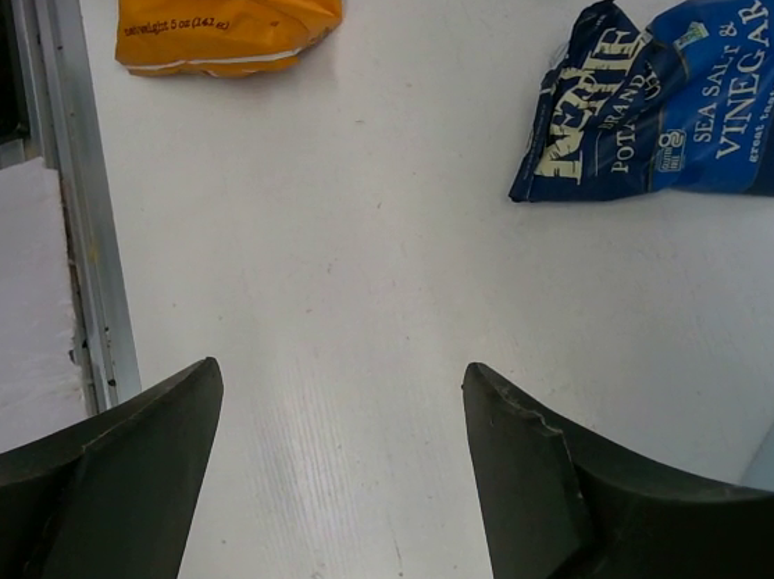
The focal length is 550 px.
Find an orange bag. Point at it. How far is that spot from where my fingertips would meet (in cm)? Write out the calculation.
Where the fingertips would meet: at (341, 375), depth ~ 14.9 cm
Orange bag: at (245, 22), depth ~ 38.7 cm
Forward = object depth - fingertip depth = 38.7 - 14.9 = 23.8 cm
Right of the fingertips ~ -7.9 cm
Down from the fingertips ~ -22.6 cm
Straight-line distance = sqrt(forward**2 + right**2 + down**2) = sqrt(23.8**2 + (-7.9)**2 + (-22.6)**2) = 33.8 cm
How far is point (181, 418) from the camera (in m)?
0.12
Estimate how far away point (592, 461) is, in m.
0.08
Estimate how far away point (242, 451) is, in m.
0.38
